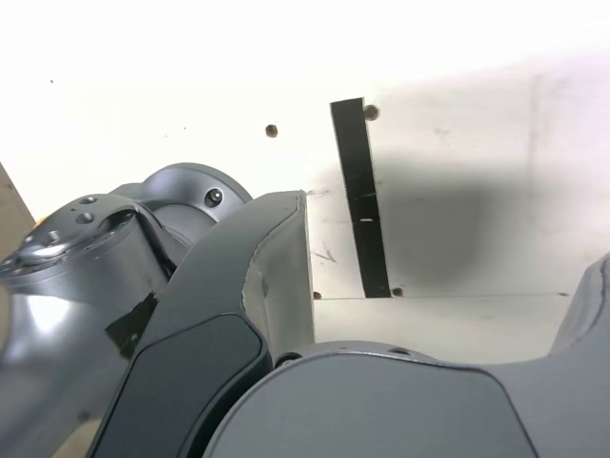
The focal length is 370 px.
Of pixel <310, 444> and pixel <192, 101>, which lies nearer to the camera?
pixel <310, 444>
How far into the scene is the thin black strip located at <362, 197>, counting from the camera, in millimeters? Number only.
250
Tell me if pixel <36, 260> is nearer to the camera than 330 mm.
yes
Compare the depth of pixel <152, 234> and pixel <182, 305>; which is closer to the camera?
pixel <182, 305>
Work out how far pixel <524, 136> is from the camera's viewpoint. Give it in millimeters. Number only.
211
Compute the depth of pixel <204, 265> in camera coordinates. Give it in millimeters. Number only.
87
Estimate the real-world distance between the thin black strip located at <362, 197> and pixel <310, 444>. Give it in millimeters. Number only.
211
